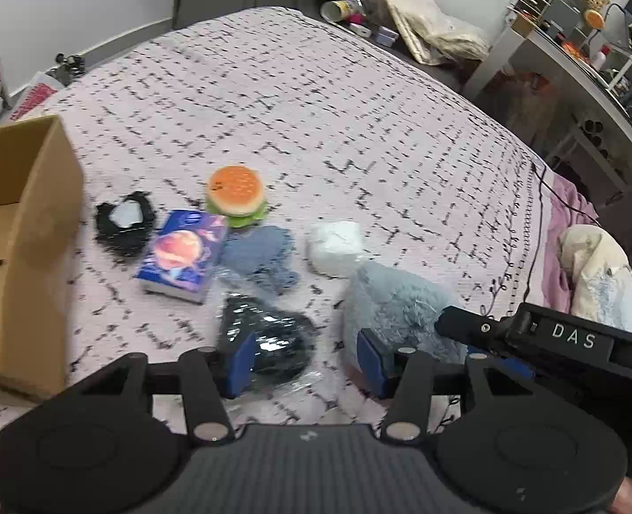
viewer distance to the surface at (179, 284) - 0.211 m
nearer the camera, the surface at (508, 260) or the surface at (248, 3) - The surface at (508, 260)
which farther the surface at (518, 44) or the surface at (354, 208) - The surface at (518, 44)
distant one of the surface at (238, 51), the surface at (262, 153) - The surface at (238, 51)
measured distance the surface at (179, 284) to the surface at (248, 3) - 1.373 m
